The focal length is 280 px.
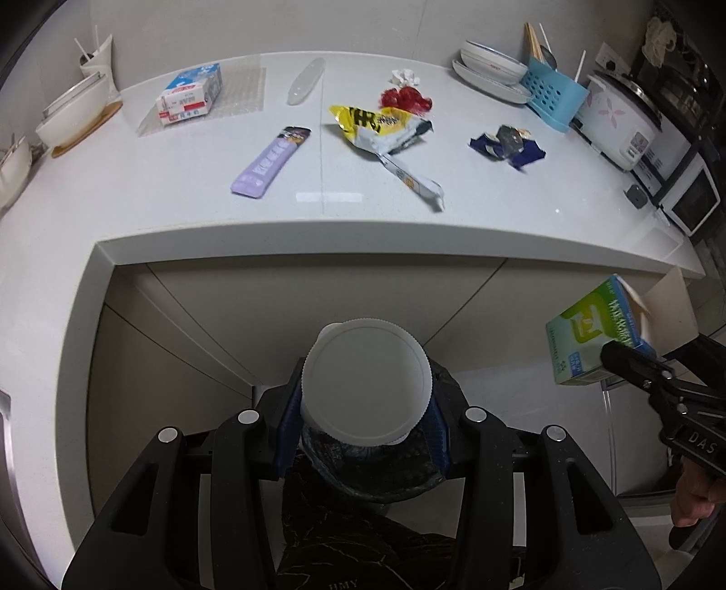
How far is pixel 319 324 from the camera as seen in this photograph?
15.36 inches

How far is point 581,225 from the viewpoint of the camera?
0.240 m

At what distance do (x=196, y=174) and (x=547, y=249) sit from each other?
33.7 centimetres

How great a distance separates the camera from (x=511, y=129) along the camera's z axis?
0.770ft

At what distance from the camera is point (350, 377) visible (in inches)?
2.96

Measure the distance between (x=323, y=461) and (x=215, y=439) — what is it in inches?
15.12

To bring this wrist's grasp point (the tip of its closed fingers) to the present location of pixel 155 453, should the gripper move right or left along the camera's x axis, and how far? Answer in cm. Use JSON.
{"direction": "left", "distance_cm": 5.6}

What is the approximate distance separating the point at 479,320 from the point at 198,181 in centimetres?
43.8

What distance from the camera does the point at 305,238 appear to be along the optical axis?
0.649 ft

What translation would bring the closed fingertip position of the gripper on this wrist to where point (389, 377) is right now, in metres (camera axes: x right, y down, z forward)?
(0.008, -0.013, -0.056)

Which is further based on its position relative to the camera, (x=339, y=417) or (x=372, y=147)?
(x=372, y=147)

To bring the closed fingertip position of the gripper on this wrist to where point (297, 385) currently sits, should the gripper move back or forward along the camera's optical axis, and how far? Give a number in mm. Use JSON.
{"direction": "back", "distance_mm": 34}

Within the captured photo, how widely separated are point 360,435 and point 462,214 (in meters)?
0.190

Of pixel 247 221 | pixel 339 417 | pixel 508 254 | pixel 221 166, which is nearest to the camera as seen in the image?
pixel 339 417

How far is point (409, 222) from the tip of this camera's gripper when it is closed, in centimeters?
11.5

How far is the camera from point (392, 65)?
409mm

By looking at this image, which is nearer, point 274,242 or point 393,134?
point 274,242

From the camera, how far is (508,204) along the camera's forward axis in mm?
225

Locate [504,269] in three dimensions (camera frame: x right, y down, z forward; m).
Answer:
(0.171, -0.034, 0.299)

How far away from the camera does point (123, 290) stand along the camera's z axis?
0.223 metres

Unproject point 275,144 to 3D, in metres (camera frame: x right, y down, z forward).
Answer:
(-0.073, -0.134, 0.209)

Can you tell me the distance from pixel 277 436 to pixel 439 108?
1.337 ft

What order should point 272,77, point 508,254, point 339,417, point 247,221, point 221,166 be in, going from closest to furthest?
point 339,417
point 247,221
point 221,166
point 508,254
point 272,77

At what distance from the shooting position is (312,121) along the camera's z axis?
249mm

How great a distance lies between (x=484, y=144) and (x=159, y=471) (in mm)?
345

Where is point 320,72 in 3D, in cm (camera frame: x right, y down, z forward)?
(-6.1, -35.1, 32.8)

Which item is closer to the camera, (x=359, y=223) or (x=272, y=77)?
(x=359, y=223)
